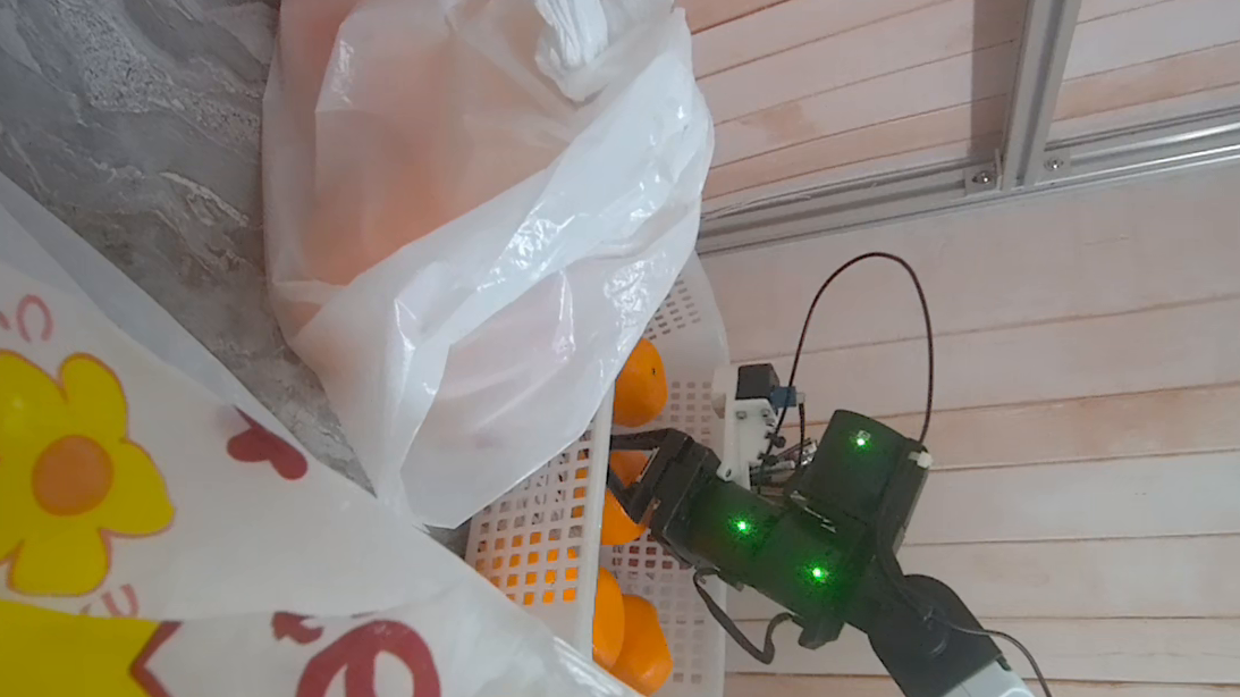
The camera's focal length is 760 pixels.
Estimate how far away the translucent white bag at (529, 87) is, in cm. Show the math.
Actual size ≈ 18.7 cm
Edge pixels: (267, 238), (674, 5)
Size in the image = √((674 - 267)² + (238 - 5)²) = 469 px
Distance = focal length × actual size / size in the image = 760 × 18.7 / 469 = 30.3 cm
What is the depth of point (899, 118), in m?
0.680
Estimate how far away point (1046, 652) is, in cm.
68.3
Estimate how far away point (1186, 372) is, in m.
0.670
